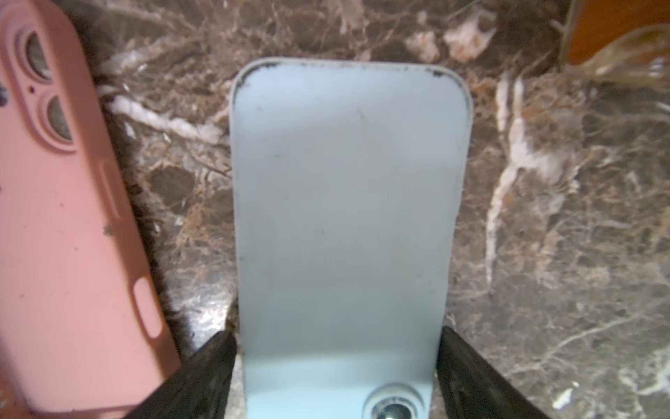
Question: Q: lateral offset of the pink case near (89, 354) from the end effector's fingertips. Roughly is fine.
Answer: Left by 0.10 metres

